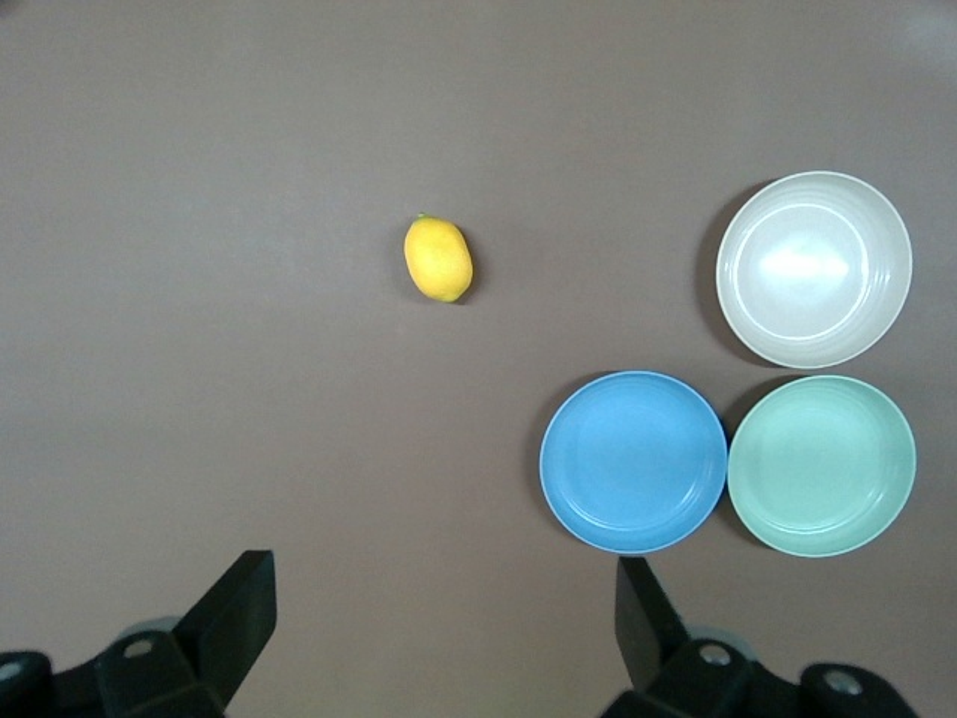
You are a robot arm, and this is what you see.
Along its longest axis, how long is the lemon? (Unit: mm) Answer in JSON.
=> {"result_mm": 87}
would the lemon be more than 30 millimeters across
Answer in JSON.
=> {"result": true}
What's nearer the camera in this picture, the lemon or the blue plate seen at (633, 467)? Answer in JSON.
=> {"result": "lemon"}
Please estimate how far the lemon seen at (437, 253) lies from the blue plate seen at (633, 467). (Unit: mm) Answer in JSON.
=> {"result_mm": 310}
